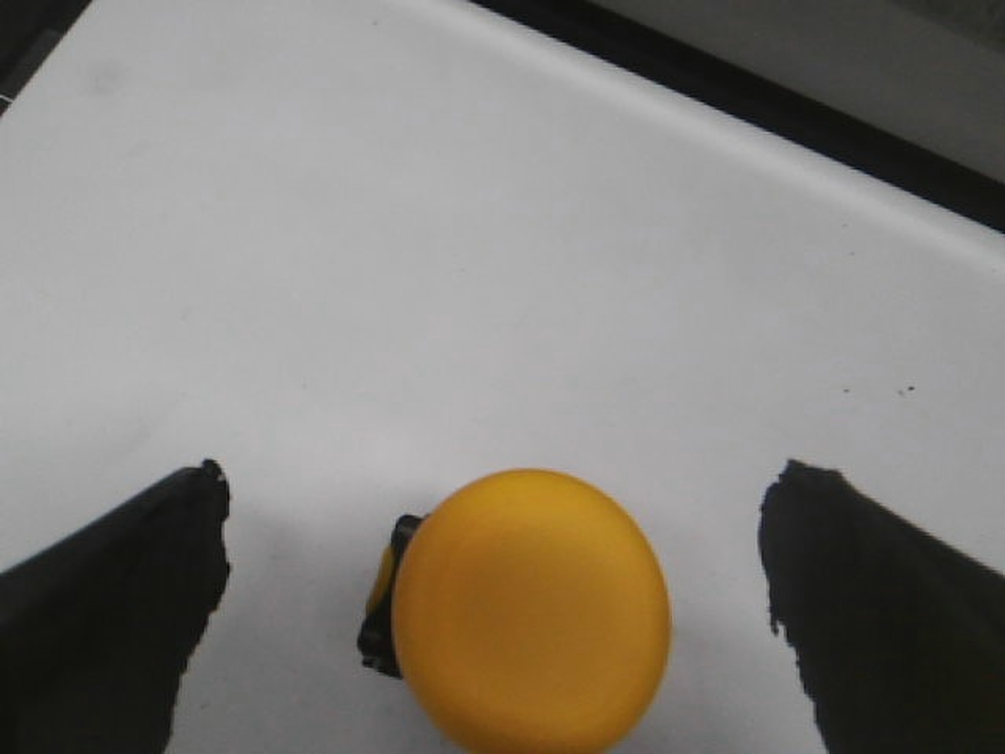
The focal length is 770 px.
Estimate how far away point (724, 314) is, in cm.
21.5
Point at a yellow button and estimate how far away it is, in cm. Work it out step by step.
Position in the image: (531, 603)
Edge pixels: (393, 611), (669, 611)
Size in the image = 669 - 393 = 276 px
Physical size ~ 3.9 cm
Depth = focal length * physical size / size in the image = 770 * 3.9 / 276 = 10.9 cm
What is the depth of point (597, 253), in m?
0.214
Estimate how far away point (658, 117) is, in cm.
23.5
